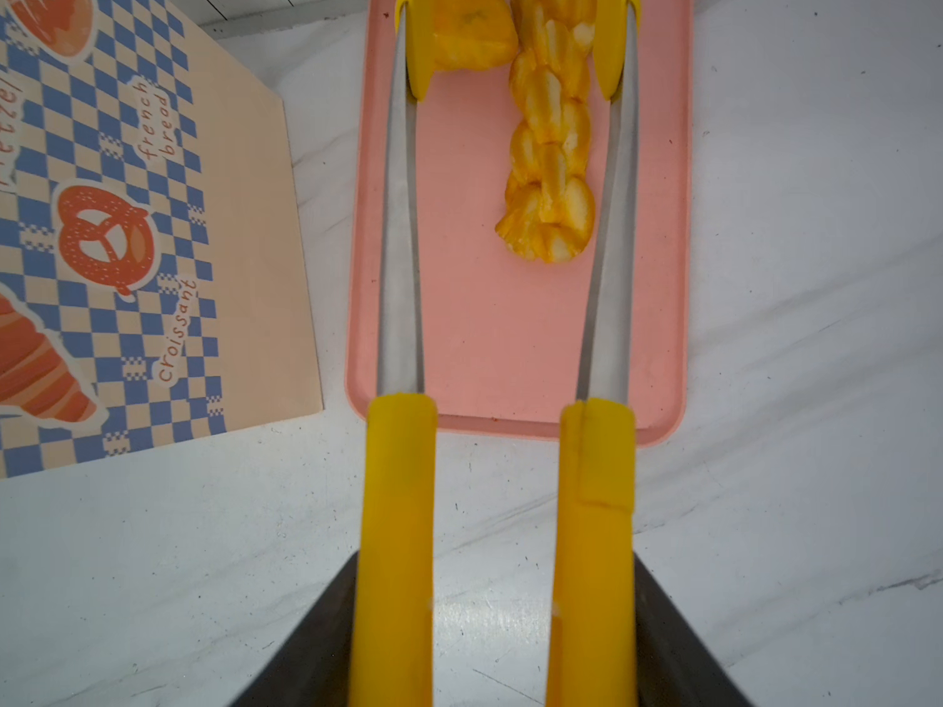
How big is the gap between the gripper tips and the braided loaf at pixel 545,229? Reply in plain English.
Distance from the claw tips to the braided loaf at pixel 545,229 is estimated at 253 mm.
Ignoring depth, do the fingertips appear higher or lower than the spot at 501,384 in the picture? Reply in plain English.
In the picture, the fingertips appear lower than the spot at 501,384.
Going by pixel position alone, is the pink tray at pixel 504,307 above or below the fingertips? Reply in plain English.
In the photo, the pink tray at pixel 504,307 is above the fingertips.
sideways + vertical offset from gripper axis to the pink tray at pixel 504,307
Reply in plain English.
The sideways and vertical offset from the gripper's axis to the pink tray at pixel 504,307 is 6 mm right and 48 mm down.
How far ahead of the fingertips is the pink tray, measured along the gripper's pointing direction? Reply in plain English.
Moving straight along its axis, the tool tip reaches the level of the pink tray after 252 mm.
